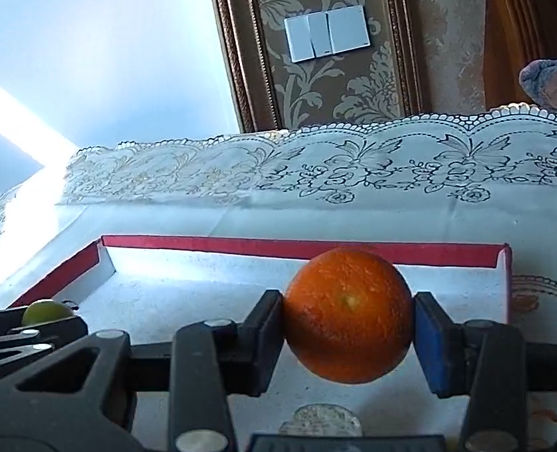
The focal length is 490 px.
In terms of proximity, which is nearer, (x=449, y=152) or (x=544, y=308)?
(x=544, y=308)

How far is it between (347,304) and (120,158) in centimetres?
68.0

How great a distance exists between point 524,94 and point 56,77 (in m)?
1.028

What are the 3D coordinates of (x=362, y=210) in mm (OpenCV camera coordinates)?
(71, -13, 414)

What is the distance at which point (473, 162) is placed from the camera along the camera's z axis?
0.452 meters

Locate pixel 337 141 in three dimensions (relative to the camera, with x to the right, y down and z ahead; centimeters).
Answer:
(7.0, -10.2, 58.7)

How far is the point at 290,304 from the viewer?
0.137 meters

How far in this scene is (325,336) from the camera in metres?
0.130

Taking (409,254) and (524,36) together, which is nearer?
(409,254)

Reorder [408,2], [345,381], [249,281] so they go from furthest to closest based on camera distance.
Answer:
[408,2], [249,281], [345,381]

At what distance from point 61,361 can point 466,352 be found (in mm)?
78

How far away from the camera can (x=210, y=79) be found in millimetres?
957

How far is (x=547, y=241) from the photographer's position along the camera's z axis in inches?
11.97

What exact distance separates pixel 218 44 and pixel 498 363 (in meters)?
0.930

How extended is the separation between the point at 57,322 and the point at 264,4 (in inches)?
31.62

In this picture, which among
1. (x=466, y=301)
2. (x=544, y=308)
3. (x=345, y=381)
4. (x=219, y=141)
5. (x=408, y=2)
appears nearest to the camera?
(x=345, y=381)

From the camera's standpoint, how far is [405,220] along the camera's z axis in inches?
14.98

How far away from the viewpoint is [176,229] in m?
0.456

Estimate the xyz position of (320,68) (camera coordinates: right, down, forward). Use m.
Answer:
(0.081, -0.318, 0.961)

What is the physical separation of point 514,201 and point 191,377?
35.2 cm

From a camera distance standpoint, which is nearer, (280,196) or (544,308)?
(544,308)

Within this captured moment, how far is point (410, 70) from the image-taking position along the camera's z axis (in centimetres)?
102.9

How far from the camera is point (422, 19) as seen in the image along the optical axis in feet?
3.427
